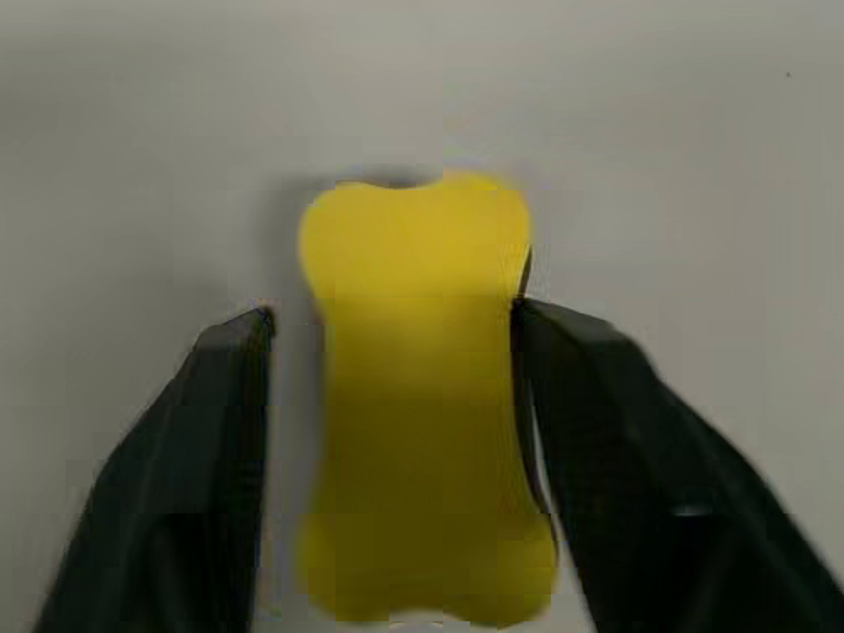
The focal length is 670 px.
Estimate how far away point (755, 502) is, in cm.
6.6
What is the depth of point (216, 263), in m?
0.129
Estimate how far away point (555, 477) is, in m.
0.085
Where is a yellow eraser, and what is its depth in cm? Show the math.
Position in the image: (420, 389)
Endpoints: (426, 184), (426, 611)
Size in the image = 611 - 184 = 427 px
Actual size ≈ 6.1 cm
Depth = focal length · actual size / size in the image = 670 · 6.1 / 427 = 9.6 cm
